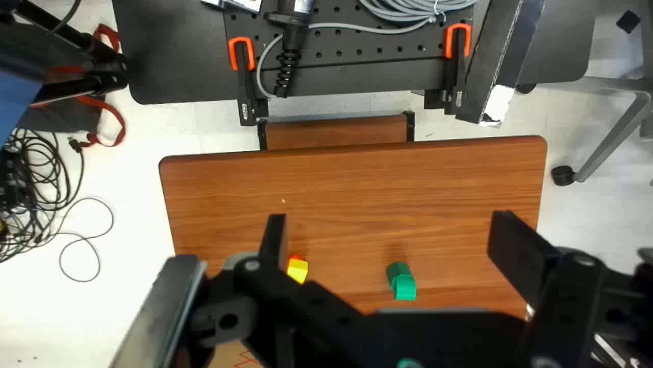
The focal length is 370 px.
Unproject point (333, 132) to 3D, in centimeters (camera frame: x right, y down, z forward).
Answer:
(2.2, -17.2, 122.9)

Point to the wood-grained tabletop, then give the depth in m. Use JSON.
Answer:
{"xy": [357, 189], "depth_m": 0.594}

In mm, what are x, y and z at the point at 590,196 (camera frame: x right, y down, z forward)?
(983, 40, 1399)

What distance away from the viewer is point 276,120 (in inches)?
50.98

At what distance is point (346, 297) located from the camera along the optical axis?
2.151 feet

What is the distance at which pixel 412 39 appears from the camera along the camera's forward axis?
0.481 metres

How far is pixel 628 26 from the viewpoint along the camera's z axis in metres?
1.227

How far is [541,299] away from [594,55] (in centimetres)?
151.7

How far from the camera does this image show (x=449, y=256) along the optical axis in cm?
62.8

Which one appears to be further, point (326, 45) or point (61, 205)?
point (61, 205)

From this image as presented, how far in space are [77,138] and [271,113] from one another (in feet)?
2.317

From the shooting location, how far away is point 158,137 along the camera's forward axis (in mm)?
1348

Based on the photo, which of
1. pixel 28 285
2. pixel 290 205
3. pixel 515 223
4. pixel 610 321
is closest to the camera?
pixel 610 321

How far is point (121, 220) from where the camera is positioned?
4.763 feet

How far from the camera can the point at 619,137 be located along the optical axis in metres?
1.196

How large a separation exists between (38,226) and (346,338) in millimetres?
1782

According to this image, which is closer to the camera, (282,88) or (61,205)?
(282,88)

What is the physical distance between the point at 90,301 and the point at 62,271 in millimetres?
168
